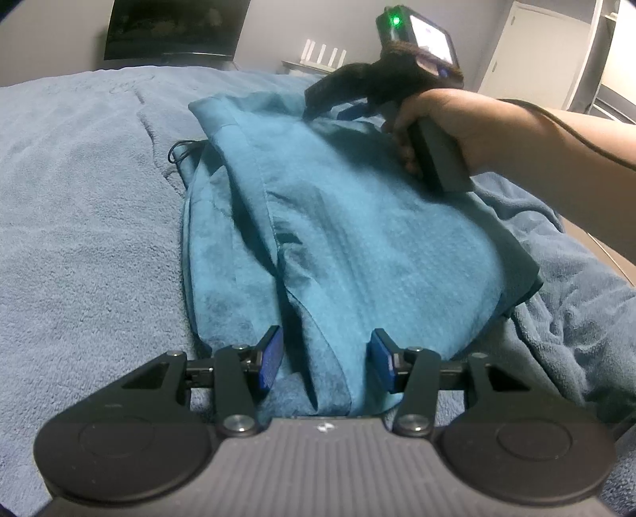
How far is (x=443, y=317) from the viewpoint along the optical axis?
6.57 inches

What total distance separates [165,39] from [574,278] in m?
1.862

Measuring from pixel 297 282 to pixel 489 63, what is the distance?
3167 mm

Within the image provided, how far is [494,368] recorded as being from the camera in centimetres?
8.4

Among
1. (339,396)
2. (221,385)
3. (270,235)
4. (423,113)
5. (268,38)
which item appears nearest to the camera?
(221,385)

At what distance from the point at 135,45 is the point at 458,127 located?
171.0 centimetres

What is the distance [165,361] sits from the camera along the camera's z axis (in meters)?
0.086

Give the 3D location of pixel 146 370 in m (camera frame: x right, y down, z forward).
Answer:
(-0.058, 0.033, 0.079)

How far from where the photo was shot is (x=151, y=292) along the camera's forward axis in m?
0.181

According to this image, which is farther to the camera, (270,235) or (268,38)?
(268,38)

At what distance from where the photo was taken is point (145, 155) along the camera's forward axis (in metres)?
0.287

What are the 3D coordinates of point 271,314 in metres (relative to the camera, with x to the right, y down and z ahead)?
(-0.032, 0.027, 0.166)

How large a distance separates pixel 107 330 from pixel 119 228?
0.101 m

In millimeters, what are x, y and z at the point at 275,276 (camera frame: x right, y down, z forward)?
(-31, 6, 176)

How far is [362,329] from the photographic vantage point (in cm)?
15.4

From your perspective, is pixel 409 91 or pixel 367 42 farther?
pixel 367 42

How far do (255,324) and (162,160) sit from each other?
0.253 metres

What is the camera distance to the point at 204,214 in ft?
0.621

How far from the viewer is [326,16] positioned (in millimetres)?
1376

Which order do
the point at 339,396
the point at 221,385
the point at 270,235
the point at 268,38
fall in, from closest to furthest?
the point at 221,385 → the point at 339,396 → the point at 270,235 → the point at 268,38

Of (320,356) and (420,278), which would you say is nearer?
(320,356)

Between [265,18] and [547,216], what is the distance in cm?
173.0

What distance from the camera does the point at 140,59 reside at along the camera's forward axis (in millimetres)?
1066
